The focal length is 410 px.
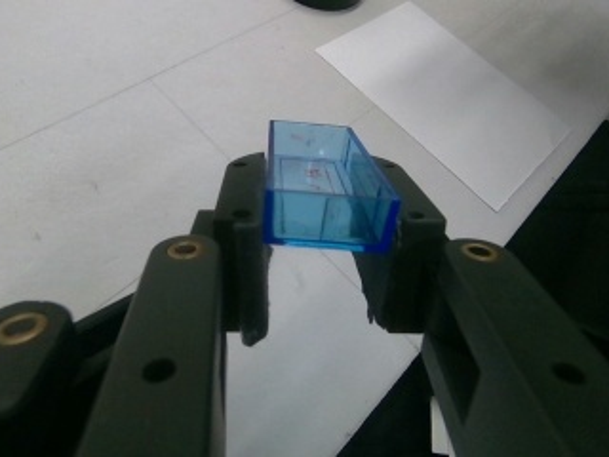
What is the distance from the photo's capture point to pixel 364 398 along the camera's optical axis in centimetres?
17.5

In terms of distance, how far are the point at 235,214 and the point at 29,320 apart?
4.1 cm

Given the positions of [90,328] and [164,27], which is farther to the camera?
[164,27]

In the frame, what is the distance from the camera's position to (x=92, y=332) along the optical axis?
0.222 feet

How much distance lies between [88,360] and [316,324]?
130mm

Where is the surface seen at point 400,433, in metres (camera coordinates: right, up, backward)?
(0.040, -0.085, -0.174)

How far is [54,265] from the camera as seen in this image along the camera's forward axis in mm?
168

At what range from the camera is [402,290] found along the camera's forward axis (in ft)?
0.29

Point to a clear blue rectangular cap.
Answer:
(326, 189)

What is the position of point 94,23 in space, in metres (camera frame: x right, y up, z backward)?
(-0.123, 0.120, -0.234)

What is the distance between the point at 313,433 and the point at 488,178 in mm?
177

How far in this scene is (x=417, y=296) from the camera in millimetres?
91

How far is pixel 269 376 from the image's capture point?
0.17 meters

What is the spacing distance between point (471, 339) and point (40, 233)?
0.579 feet

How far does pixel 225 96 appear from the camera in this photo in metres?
0.23

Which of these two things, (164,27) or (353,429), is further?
(164,27)

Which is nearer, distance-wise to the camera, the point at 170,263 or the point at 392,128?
the point at 170,263

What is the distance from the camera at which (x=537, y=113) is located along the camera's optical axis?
0.953 feet
